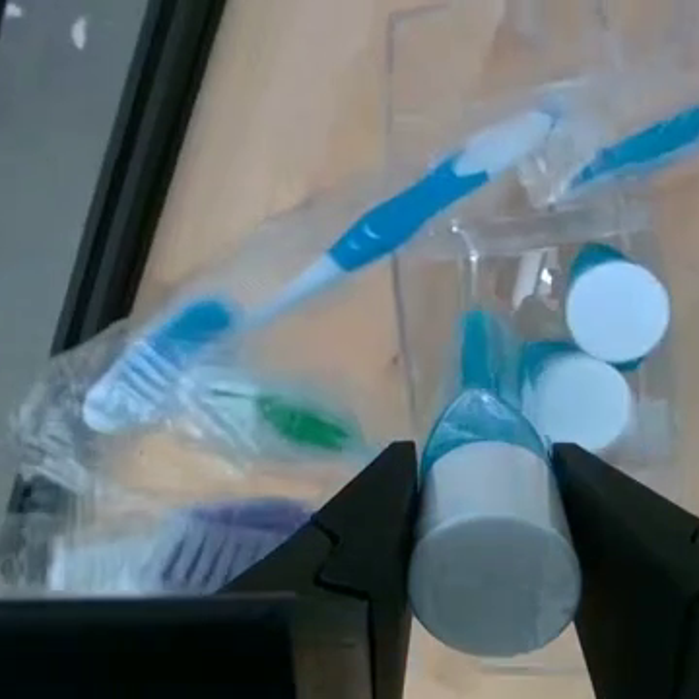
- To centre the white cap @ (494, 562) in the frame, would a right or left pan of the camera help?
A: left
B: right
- B
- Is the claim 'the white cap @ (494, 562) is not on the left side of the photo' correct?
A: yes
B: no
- A
